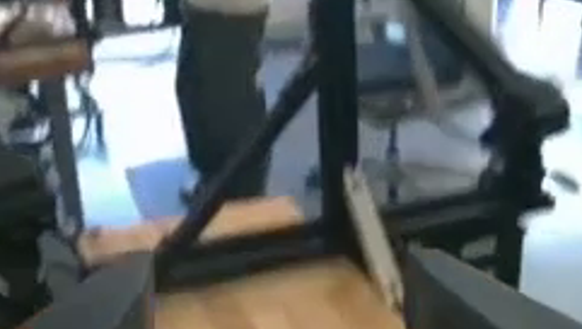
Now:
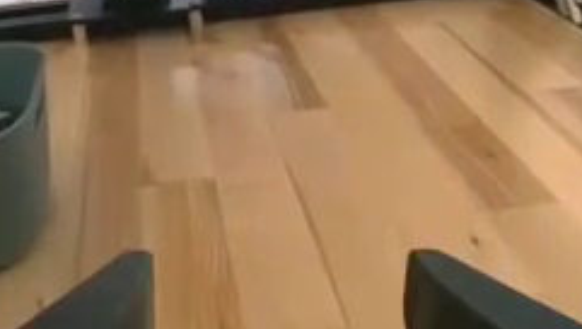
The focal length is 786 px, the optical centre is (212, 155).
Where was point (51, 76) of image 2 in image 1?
out of view
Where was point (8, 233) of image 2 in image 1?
out of view
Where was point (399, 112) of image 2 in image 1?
out of view
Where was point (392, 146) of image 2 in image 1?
out of view
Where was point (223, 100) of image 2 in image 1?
out of view
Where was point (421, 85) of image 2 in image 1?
out of view
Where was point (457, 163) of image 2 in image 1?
out of view
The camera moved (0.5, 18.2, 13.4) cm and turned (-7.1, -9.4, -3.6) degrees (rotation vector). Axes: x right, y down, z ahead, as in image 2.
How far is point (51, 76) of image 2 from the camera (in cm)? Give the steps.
Same point in image 1: out of view, so can't triangulate
Estimated depth ≈ 65.7 cm
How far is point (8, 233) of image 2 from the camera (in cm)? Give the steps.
Same point in image 1: out of view, so can't triangulate
Estimated depth ≈ 39.5 cm
